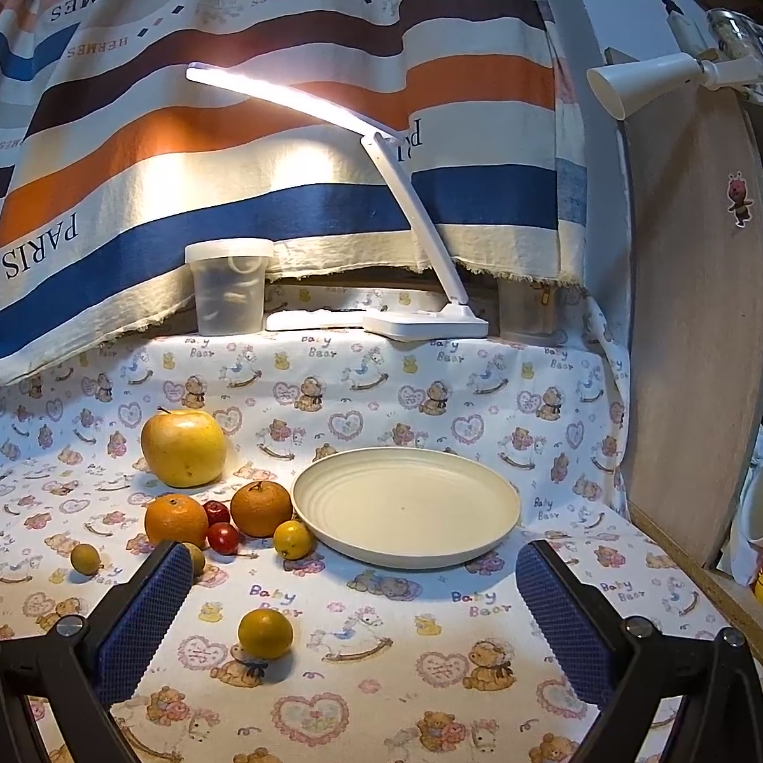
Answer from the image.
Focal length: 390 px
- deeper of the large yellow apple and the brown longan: The large yellow apple.
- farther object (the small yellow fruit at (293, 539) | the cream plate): The cream plate.
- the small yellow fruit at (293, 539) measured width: 28 millimeters.
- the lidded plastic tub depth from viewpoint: 389 millimeters.
